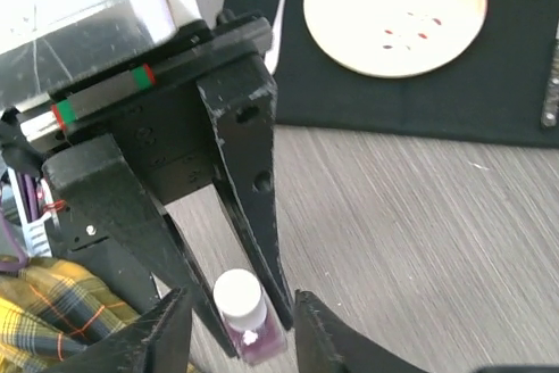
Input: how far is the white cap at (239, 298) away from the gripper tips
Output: Around 6 mm to the white cap at (239, 298).
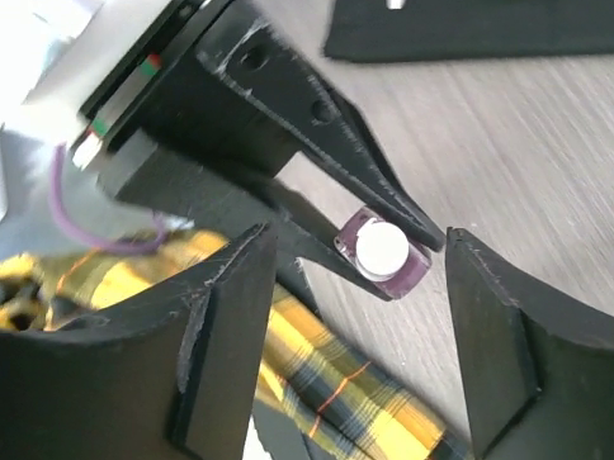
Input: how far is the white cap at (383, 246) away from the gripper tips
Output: Around 31 mm to the white cap at (383, 246).
